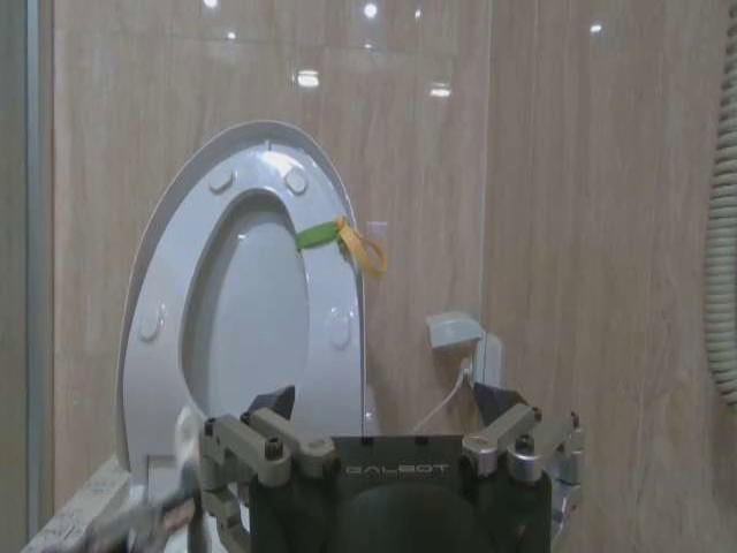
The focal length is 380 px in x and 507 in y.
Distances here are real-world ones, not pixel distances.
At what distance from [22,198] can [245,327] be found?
641 mm

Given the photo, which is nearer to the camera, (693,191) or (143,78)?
(693,191)

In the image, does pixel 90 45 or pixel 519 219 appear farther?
pixel 90 45

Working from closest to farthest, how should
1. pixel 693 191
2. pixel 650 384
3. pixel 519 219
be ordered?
1. pixel 693 191
2. pixel 650 384
3. pixel 519 219

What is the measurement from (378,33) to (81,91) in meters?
0.721

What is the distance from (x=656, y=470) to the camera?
36.7 centimetres

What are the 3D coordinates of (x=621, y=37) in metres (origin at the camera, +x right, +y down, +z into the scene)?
(0.299, -0.218, 0.442)

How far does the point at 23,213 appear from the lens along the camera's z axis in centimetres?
84.4

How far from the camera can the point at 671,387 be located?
0.352 meters

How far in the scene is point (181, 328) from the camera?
0.583 metres

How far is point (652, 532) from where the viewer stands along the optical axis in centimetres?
37.1

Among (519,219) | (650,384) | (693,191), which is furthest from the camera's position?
(519,219)

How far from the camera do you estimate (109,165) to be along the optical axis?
0.892m

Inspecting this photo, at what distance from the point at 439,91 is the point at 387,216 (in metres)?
0.263

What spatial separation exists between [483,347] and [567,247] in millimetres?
280

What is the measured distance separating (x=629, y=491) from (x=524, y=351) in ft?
0.947

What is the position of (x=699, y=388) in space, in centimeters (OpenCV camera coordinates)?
(28.8, 7.2, 32.4)

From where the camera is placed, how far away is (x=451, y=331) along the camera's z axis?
78.1cm

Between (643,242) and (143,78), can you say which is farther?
(143,78)

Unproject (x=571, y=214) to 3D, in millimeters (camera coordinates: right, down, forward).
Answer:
(290, -71, 538)

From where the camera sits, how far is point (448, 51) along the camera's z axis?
913 mm

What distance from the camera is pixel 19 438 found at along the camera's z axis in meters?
0.850

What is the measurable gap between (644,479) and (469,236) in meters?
0.572
